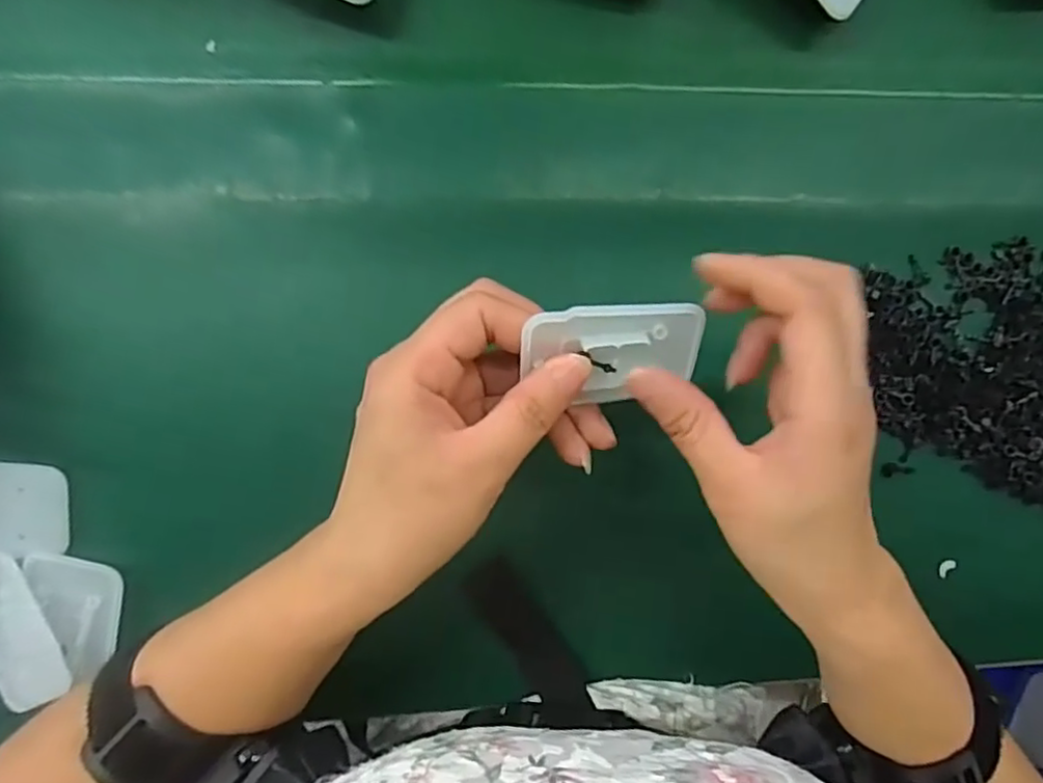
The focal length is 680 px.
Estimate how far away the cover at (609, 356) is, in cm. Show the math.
Edge pixels: (519, 357), (699, 351)
True size ≈ 6.7 cm
Size in pixels = √((699 - 519)² + (357 - 351)²) = 180 px
Depth = focal length · true size / size in pixels = 680 · 6.7 / 180 = 25.3 cm
